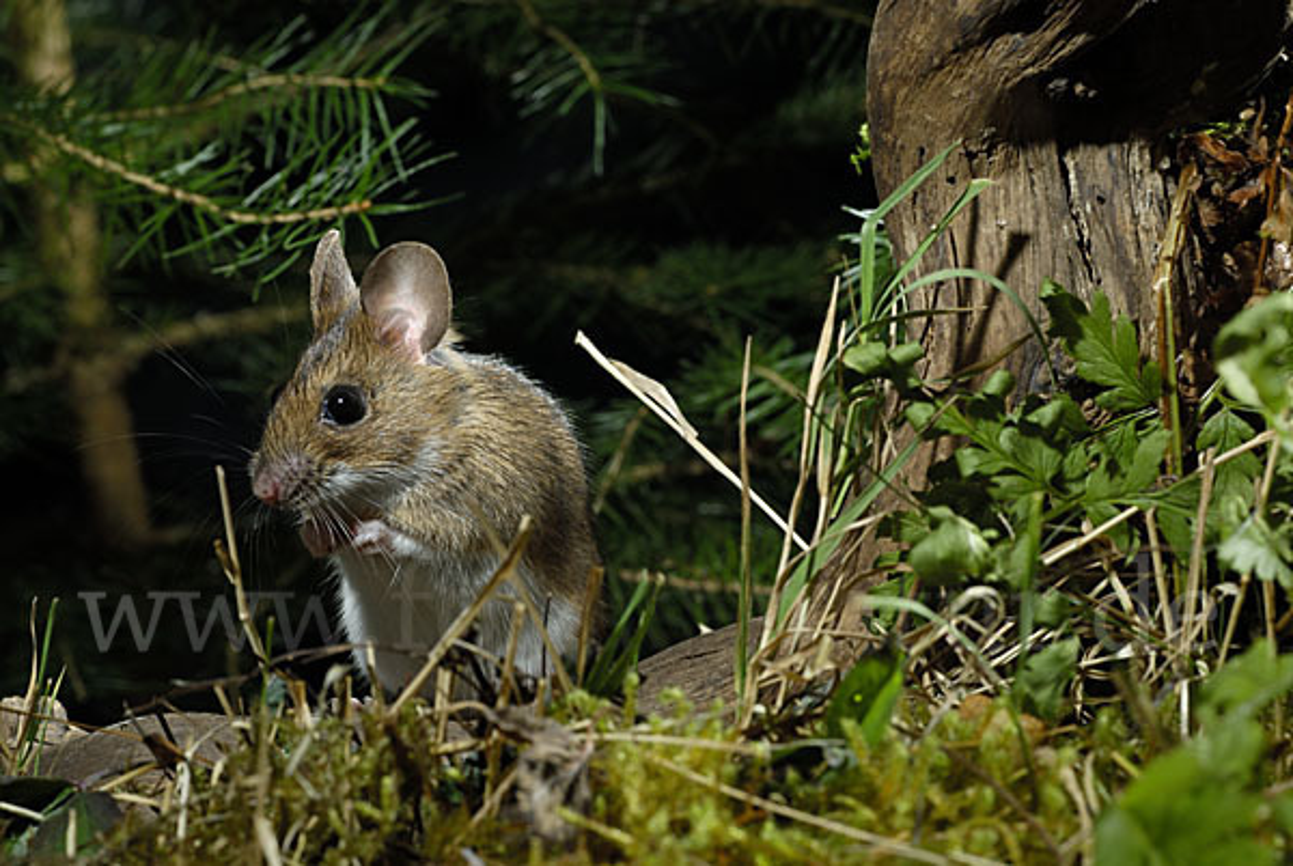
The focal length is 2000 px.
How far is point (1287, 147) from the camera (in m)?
0.317
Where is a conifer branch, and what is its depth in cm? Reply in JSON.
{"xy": [182, 192], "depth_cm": 38.6}
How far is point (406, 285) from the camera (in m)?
0.383
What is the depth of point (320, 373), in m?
0.382
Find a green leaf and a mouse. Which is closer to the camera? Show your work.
Green leaf: at (1102, 347), depth ≈ 29.6 cm
Mouse: at (423, 472), depth ≈ 37.9 cm
Compare the depths: 29.6 < 37.9
Closer: green leaf
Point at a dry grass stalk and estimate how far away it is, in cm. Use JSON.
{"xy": [675, 421], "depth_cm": 32.3}
